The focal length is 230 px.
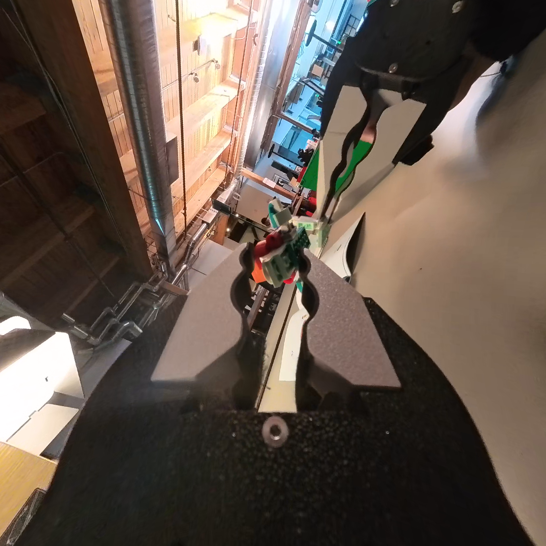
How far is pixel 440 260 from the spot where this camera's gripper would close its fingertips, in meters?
0.118

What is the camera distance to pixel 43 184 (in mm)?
2620

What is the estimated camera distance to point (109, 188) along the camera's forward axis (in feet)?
9.489

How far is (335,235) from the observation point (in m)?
0.448

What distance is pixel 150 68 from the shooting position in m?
2.185

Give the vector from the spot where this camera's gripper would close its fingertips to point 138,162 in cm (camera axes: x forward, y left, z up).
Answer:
(276.4, 170.7, 139.1)

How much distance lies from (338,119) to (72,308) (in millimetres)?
4610

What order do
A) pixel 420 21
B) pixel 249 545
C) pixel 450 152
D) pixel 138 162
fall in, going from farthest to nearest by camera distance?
pixel 138 162, pixel 450 152, pixel 420 21, pixel 249 545

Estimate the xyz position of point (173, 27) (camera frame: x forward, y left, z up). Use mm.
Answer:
(2939, 1279, 3151)

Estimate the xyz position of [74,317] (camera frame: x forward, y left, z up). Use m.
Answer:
(3.755, 3.247, -0.730)

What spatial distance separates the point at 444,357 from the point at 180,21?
4.790m

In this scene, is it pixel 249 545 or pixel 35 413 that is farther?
pixel 35 413

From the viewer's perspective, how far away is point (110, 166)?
267.7 centimetres

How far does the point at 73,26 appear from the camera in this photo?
175.6 cm

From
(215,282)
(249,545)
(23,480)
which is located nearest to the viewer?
(249,545)

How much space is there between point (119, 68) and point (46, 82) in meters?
0.639

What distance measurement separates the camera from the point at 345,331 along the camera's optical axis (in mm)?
79

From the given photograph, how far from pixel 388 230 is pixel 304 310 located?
176 millimetres

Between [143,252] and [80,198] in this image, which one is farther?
[143,252]

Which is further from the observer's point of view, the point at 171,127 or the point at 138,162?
the point at 171,127

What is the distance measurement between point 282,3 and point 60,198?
5.013 metres

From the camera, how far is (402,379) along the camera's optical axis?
0.064 metres

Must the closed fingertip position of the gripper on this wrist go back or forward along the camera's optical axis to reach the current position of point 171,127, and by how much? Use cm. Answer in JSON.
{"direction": "forward", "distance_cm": 385.9}

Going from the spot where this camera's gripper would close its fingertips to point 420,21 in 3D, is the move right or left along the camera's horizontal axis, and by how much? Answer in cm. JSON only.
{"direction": "right", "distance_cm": 9.7}

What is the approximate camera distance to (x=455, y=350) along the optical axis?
122mm

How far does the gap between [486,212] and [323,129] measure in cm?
13.0

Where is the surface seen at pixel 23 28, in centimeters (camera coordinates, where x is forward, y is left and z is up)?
(165.3, 179.9, 176.2)
